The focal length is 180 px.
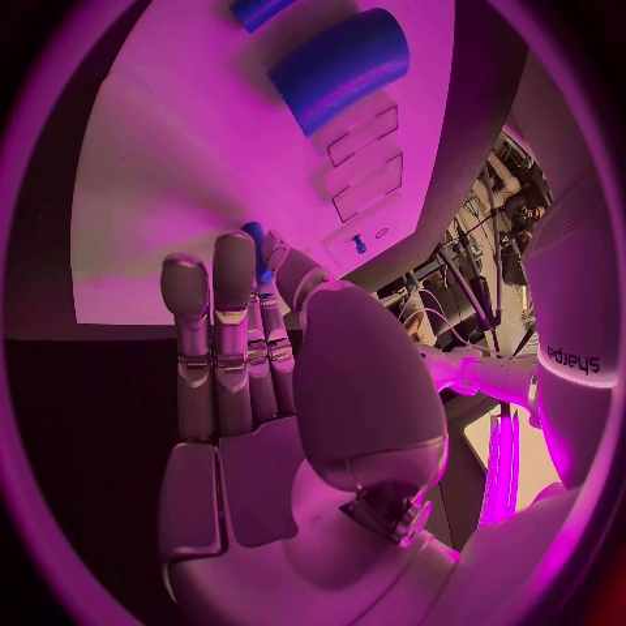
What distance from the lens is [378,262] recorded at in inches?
15.57

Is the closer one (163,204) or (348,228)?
(163,204)

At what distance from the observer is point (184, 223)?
0.107 m

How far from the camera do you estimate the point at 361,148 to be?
3.96 inches

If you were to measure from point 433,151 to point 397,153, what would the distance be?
8.5cm

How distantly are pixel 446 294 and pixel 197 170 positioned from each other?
5.648 ft

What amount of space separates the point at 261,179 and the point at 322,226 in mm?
92

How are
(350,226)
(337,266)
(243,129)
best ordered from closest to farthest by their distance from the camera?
(243,129)
(350,226)
(337,266)

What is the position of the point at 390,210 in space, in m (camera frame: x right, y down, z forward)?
(0.110, -0.109, 0.204)

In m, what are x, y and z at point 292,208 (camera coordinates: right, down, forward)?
(-0.014, -0.076, 0.148)

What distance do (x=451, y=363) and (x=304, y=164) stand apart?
514 millimetres

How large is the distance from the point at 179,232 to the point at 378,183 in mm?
169

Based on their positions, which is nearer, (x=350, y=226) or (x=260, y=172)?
(x=260, y=172)

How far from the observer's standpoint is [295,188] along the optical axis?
0.130 m

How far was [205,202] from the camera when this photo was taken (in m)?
0.104

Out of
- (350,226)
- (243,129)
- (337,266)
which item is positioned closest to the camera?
(243,129)

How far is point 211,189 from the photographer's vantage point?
0.098 metres

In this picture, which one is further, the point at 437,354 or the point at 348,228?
the point at 437,354

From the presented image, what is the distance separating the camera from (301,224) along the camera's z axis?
0.173 meters

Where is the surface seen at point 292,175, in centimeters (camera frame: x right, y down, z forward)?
(-1.2, -8.4, 11.8)

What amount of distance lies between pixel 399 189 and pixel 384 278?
1.377 feet

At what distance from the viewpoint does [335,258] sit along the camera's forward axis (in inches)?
10.61

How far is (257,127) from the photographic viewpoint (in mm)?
78
